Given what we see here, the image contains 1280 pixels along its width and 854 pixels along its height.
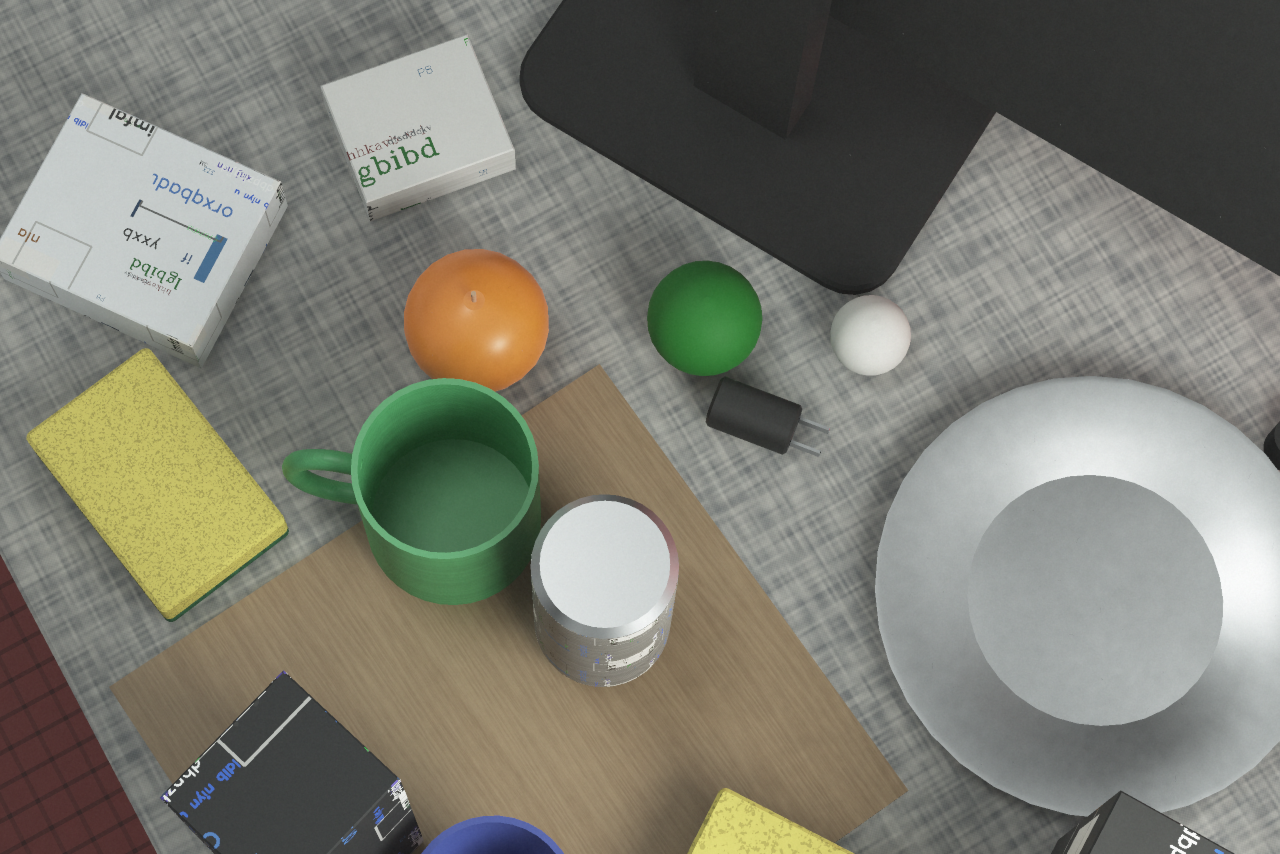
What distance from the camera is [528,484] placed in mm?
1353

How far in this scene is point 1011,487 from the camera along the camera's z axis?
136.3 centimetres

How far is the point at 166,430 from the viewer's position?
1340 mm

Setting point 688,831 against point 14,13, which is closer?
point 688,831

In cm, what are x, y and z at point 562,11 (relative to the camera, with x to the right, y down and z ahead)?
(-4.0, -21.4, 142.4)

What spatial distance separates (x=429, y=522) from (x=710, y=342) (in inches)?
6.43

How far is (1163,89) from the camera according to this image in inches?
46.88

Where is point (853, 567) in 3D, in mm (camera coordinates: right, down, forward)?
(105, 69, 1356)

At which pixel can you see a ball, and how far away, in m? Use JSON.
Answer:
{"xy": [704, 318], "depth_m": 1.331}

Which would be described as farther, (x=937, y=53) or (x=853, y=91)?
(x=853, y=91)

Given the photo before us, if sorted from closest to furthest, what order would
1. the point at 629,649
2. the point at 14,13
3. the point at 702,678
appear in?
1. the point at 629,649
2. the point at 702,678
3. the point at 14,13

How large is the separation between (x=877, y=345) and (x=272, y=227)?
1.015ft

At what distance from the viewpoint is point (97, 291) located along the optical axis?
1349 millimetres

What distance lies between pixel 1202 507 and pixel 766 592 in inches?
8.63

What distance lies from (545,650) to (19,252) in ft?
1.064

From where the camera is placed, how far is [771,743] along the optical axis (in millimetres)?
1329

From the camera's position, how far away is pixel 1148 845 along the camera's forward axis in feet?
3.814

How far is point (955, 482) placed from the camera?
1.356 m

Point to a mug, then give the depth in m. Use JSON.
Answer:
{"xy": [438, 489], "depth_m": 1.356}
